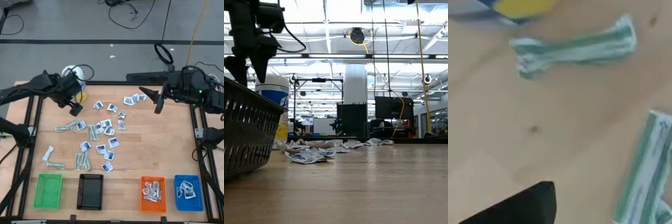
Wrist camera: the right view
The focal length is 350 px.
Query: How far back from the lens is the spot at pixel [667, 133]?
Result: 23.6 centimeters.
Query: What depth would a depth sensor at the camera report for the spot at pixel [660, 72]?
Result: 23.6 centimeters.
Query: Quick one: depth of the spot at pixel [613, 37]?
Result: 23.6 centimeters.
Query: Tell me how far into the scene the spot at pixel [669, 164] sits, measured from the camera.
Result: 23.8 centimeters.
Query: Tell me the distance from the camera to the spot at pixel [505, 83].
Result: 25.3 centimeters.
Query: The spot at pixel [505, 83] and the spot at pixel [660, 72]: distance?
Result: 10.6 centimeters.
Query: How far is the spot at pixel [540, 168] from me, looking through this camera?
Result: 25.4 centimeters.
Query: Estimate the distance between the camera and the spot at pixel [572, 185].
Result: 25.1 centimeters.
